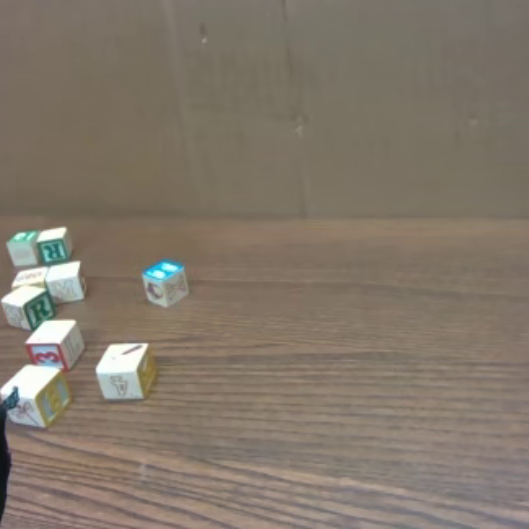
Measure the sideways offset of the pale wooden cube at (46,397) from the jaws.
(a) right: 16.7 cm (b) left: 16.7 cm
b

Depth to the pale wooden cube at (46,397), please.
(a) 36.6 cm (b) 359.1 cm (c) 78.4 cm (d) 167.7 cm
a

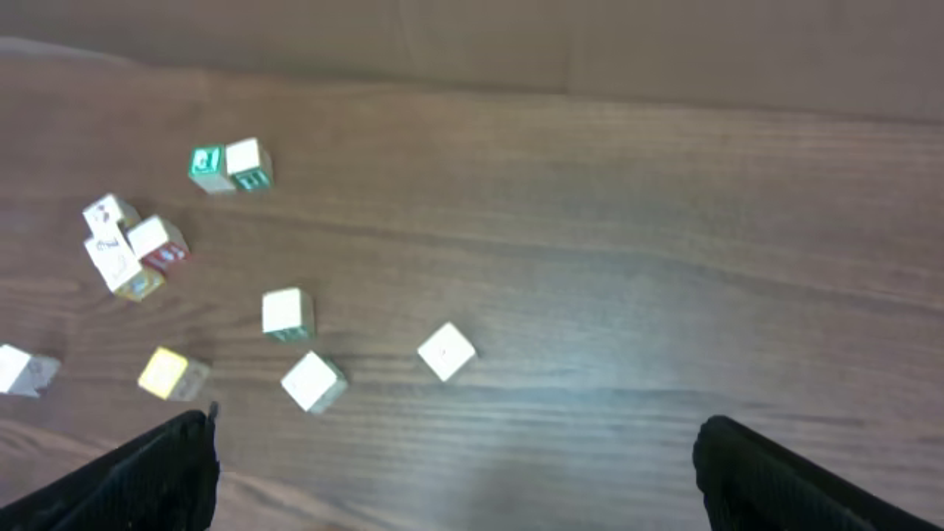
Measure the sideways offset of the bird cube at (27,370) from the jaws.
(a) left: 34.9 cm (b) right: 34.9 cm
a

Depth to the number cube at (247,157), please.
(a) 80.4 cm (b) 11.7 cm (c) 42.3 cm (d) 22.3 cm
c

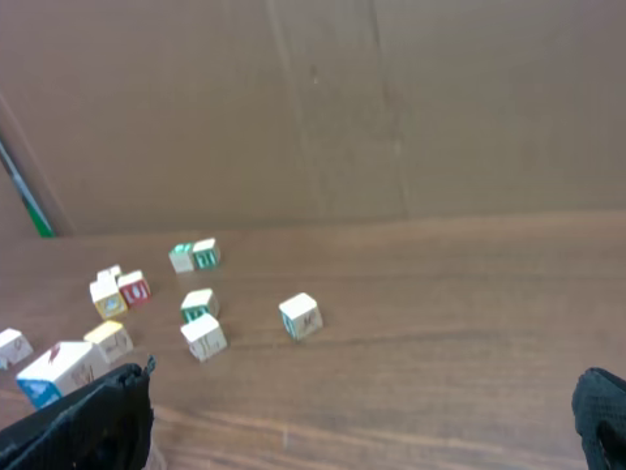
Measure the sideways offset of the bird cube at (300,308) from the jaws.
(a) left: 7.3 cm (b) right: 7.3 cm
a

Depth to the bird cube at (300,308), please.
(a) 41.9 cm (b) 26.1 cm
a

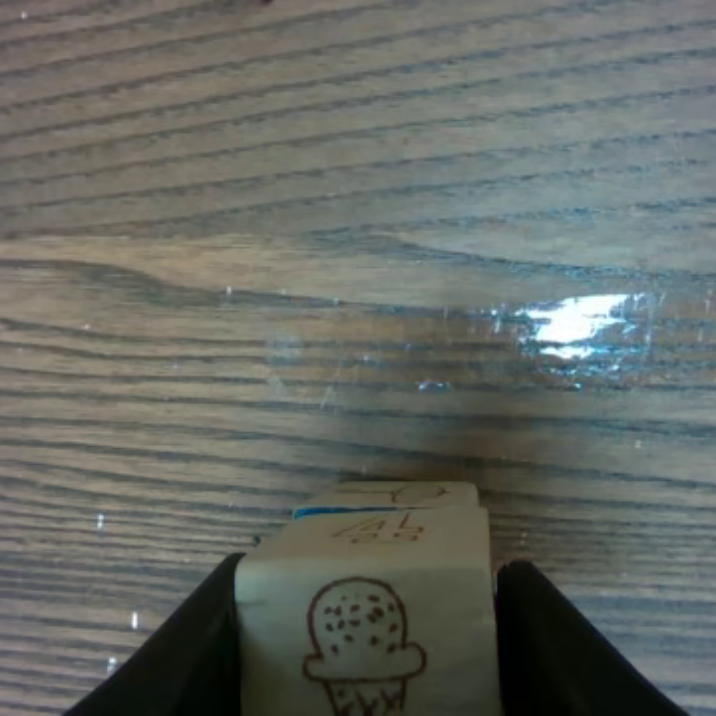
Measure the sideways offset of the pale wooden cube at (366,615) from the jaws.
Left: 0.3 cm

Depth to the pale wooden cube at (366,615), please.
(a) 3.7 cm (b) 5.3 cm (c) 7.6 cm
c

